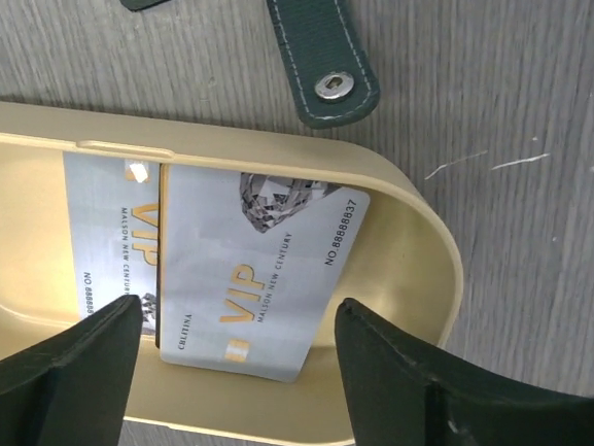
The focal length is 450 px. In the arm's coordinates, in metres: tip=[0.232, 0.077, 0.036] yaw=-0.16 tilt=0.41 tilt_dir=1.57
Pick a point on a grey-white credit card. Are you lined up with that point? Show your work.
Grey-white credit card: pixel (259, 231)
Going straight down, the gripper lands at: (237, 285)
Gap right in the image ≈ 0.008 m
Gap up in the image ≈ 0.022 m
Image right, in the arm's axes = (cos(yaw), sin(yaw)) = (cos(-0.16), sin(-0.16)) = (0.987, -0.159)
Image up, in the arm's axes = (-sin(yaw), cos(yaw)) = (0.159, 0.987)
Move = gap right * image right + gap up * image up = 0.008 * (0.987, -0.159) + 0.022 * (0.159, 0.987) = (0.011, 0.020) m
Target = tip + move = (0.232, 0.077) + (0.011, 0.020) = (0.243, 0.097) m
Length of the move = sqrt(0.011^2 + 0.020^2) = 0.023 m
Lined up (within 0.02 m)? 0.023 >= 0.02, so no
